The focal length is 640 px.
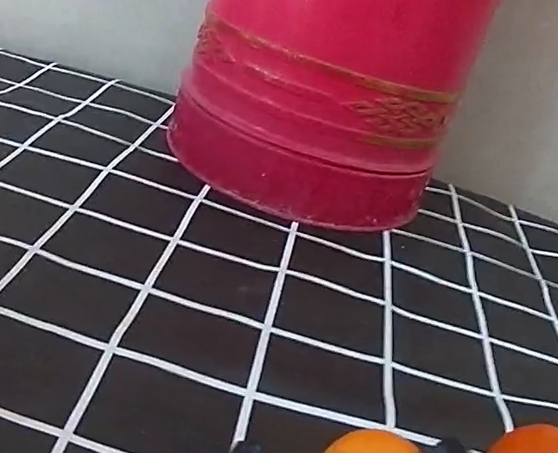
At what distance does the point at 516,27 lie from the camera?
391mm

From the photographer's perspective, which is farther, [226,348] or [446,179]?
[446,179]

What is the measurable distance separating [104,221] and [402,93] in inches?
5.62

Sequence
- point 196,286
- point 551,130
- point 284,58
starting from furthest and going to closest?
point 551,130 → point 284,58 → point 196,286

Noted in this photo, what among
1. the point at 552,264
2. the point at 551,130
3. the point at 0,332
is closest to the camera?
the point at 0,332

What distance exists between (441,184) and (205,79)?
179 millimetres

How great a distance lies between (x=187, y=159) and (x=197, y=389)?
0.518 feet

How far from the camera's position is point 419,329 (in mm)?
255

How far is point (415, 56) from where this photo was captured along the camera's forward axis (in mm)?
281

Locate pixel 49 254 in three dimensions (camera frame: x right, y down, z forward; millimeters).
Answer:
(-85, 9, 227)

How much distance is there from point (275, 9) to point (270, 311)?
0.134 meters

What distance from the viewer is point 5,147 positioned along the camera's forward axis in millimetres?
290

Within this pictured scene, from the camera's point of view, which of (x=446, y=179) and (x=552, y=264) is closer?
(x=552, y=264)

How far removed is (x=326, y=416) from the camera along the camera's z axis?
0.194m

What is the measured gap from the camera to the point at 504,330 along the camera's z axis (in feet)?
0.894

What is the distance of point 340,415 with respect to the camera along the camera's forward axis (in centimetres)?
19.7

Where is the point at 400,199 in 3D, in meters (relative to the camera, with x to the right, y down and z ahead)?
(0.061, -0.014, 0.325)

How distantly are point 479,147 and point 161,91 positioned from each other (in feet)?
0.727

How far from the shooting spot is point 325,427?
0.622 ft

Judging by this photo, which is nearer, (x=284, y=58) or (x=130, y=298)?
(x=130, y=298)

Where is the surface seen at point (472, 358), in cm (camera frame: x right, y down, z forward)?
(7.7, 5.2, 24.6)

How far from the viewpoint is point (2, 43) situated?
430 millimetres

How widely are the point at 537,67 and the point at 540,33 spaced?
2.4 centimetres
